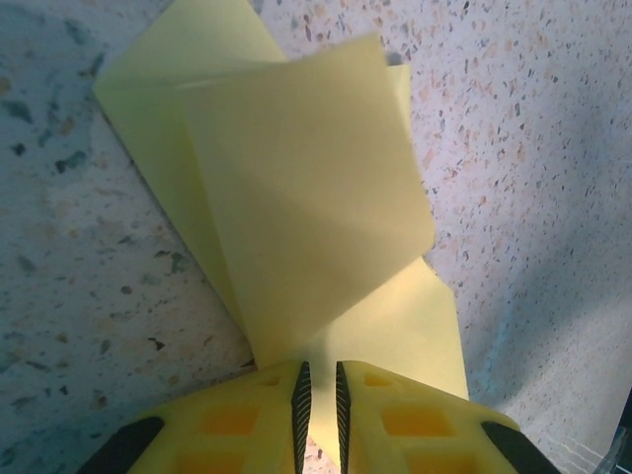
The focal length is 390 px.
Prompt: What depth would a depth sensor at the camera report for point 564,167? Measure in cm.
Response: about 17 cm

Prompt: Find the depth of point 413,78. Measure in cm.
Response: about 9 cm

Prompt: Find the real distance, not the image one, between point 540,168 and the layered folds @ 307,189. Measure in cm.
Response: about 12 cm

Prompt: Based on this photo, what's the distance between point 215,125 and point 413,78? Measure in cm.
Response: about 5 cm

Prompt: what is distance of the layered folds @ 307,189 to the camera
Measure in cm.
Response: about 7 cm

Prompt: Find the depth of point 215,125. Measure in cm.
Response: about 6 cm

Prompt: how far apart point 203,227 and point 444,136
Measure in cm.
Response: about 7 cm

